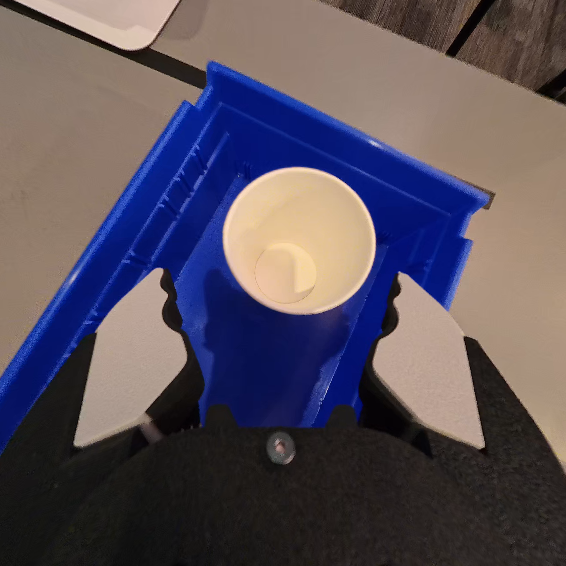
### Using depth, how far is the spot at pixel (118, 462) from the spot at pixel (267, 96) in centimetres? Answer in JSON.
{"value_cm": 20.4}

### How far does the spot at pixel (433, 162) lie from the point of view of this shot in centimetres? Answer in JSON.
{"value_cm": 28.0}

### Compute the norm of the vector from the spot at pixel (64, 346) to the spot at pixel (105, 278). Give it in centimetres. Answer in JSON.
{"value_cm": 4.9}

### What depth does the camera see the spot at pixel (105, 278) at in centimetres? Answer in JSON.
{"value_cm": 15.6}

